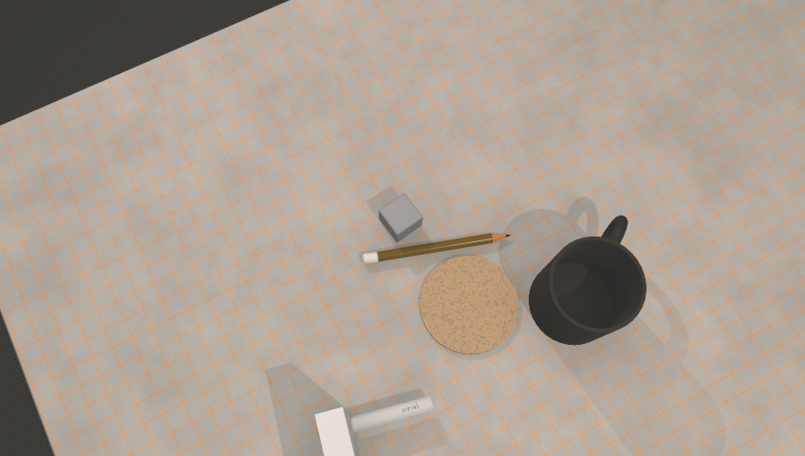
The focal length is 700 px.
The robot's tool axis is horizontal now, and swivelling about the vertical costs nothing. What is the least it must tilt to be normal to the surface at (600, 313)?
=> 90 deg
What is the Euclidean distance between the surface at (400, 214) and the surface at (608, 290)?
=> 20.3 centimetres
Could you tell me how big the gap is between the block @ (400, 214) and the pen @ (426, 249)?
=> 0.6 centimetres
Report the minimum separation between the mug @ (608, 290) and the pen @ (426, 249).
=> 4.2 centimetres
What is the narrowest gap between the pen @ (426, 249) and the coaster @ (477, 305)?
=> 0.7 centimetres
